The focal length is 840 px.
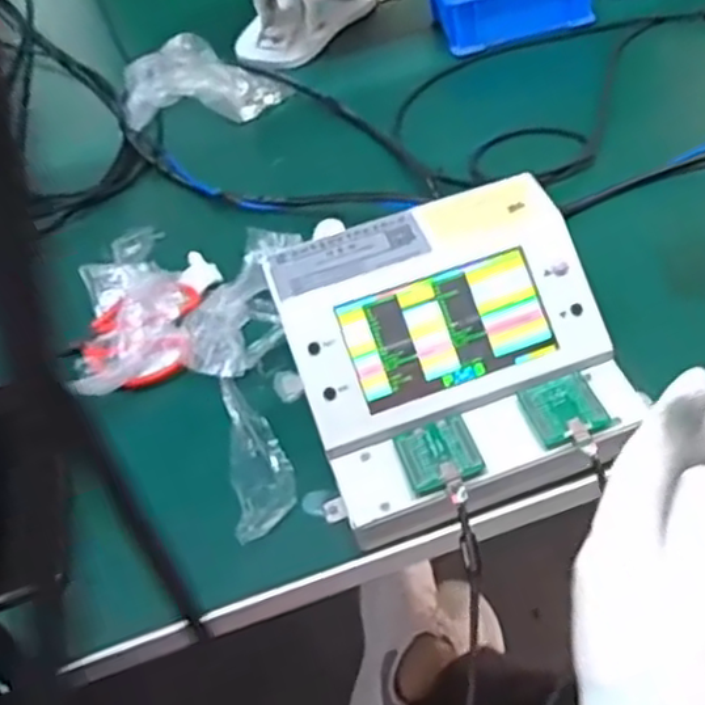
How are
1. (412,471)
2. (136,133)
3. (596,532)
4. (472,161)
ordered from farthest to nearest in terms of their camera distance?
(136,133) → (472,161) → (412,471) → (596,532)

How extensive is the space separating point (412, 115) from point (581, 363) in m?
0.334

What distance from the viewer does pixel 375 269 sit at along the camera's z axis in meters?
0.469

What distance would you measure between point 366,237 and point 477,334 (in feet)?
0.281

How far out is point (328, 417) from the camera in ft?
1.480

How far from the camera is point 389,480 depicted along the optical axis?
0.436 meters

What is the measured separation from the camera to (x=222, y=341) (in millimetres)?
538

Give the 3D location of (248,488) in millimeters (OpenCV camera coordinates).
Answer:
(-58, 76, 476)

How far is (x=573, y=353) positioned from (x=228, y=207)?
1.011 feet

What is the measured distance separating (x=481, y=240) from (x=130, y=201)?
1.109 feet

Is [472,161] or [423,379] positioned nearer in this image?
[423,379]

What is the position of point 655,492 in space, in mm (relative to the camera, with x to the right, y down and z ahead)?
(112, 52, 297)

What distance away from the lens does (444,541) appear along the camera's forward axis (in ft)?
1.360

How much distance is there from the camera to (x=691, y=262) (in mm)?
538

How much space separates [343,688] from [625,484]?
32.87 inches

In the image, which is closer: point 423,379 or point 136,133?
point 423,379

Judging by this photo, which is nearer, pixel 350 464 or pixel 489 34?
pixel 350 464

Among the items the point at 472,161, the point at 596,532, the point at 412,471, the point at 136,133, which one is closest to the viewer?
the point at 596,532

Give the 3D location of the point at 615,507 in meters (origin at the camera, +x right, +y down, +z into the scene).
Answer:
(0.098, 0.058, 0.303)

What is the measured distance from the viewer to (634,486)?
0.992 ft

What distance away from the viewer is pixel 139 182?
27.84 inches

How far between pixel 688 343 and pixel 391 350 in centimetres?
18.8

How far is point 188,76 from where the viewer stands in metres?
0.745
